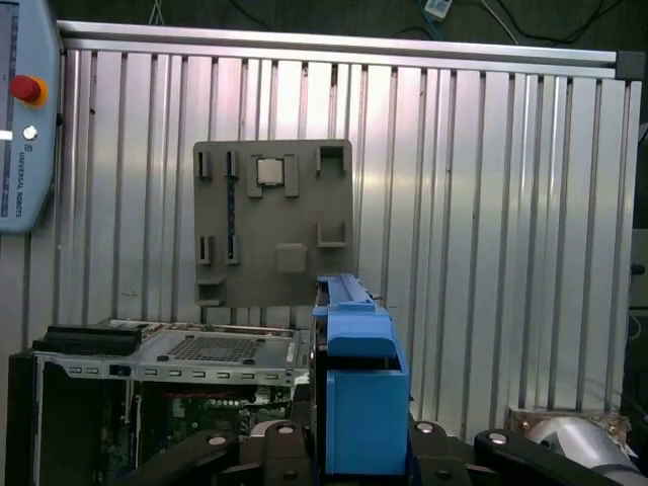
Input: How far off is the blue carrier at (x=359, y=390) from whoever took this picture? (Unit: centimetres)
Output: 10.4
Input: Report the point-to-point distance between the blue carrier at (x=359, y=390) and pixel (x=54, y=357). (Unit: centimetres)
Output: 37.0
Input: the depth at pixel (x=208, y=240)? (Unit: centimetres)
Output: 51.0
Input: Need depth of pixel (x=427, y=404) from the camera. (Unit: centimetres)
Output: 54.6
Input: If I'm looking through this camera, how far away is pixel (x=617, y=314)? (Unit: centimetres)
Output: 54.8
